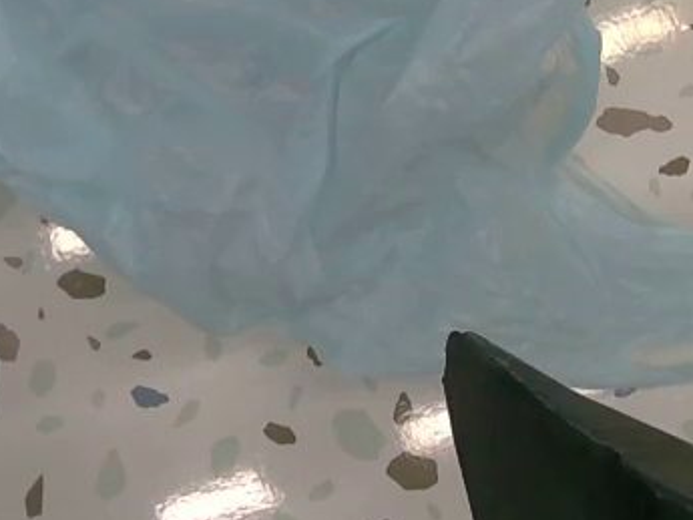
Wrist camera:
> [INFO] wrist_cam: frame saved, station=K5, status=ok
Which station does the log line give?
Station K5
> Is the plastic bag located at (x=286, y=71) more remote from the camera than the point at (x=173, y=410)? True or false?
False.
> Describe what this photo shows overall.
A thin, crumpled, see-through sheet or bag lies across a pale speckled surface that reflects bright lights. A dark, pointed gripper finger reaches in from the lower right corner.
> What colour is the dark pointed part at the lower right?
It is black or very dark grey.
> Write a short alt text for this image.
A gripper's fingertip beside crumpled light blue plastic on a shiny terrazzo-style surface.
